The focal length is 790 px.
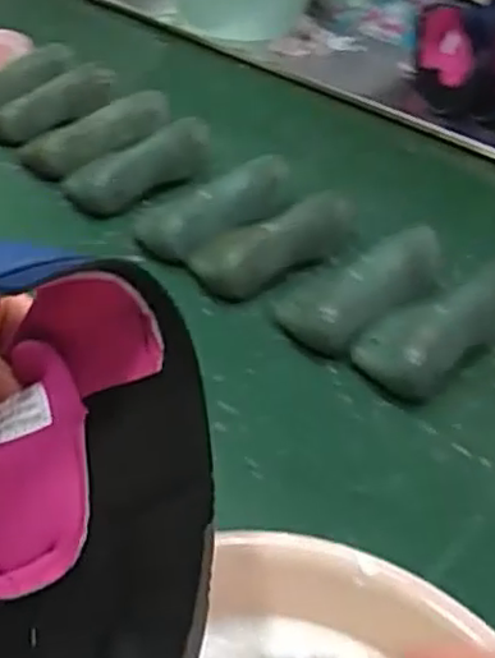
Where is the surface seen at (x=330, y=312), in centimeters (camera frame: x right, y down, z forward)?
(8.3, -1.8, 81.0)

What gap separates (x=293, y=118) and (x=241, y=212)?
38.4 cm

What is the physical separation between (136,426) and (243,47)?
1188mm

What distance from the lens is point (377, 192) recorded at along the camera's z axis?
3.803ft

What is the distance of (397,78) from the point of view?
1.318m

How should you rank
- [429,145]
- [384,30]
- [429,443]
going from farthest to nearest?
[384,30], [429,145], [429,443]

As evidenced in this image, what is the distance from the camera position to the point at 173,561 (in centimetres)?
35.4

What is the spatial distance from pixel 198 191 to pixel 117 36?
2.205 feet

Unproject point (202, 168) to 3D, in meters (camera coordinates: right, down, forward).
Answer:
(-0.060, -0.217, 1.051)

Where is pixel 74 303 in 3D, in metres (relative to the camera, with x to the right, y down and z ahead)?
(-0.079, -0.012, 0.359)

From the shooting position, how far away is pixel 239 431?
0.723 m

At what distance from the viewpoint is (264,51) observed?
1398 millimetres

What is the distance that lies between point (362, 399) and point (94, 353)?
0.462m

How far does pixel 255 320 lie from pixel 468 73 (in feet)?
2.214

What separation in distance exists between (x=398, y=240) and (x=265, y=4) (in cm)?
90.4

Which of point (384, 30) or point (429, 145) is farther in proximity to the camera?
point (384, 30)

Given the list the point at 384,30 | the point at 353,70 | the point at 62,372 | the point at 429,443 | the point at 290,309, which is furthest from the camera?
the point at 384,30

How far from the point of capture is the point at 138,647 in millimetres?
350

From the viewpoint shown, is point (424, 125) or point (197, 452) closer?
point (197, 452)

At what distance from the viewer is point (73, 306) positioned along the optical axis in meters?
0.359

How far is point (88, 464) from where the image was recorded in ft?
1.171

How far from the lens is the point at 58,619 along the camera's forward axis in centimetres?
35.1

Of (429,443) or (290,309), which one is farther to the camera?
(290,309)
